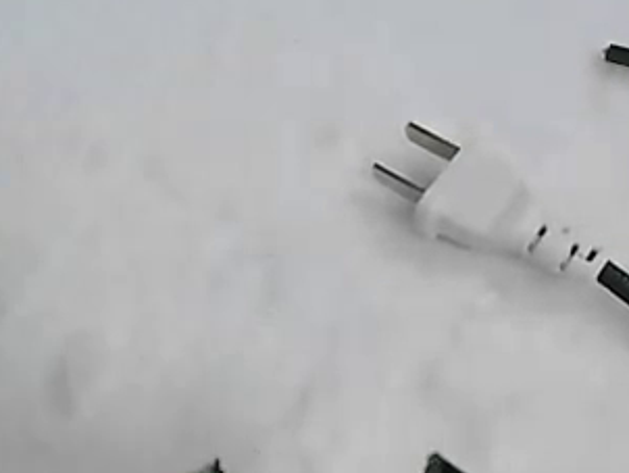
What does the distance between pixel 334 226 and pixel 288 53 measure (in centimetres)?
4.2

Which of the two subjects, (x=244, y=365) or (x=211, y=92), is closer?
(x=244, y=365)

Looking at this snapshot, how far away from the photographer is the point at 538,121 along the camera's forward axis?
197 mm

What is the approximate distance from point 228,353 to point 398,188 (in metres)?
0.047

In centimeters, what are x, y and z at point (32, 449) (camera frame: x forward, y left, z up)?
(17.2, 5.3, -4.0)

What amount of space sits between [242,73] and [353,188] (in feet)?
0.118

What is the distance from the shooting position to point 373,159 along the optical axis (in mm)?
195

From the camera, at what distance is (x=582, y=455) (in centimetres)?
16.9

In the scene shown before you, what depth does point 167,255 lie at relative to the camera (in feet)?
0.615

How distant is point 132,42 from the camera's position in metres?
0.208

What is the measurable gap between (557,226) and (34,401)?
0.105m

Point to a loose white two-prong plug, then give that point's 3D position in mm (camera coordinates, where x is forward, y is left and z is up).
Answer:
(475, 203), at (181, -30, 6)

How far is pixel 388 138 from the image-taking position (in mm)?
196

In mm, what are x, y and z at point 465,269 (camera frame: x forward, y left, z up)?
(184, -29, -6)

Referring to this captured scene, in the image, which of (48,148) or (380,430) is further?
(48,148)

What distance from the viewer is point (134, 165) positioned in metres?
0.196

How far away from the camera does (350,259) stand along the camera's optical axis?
0.609 ft
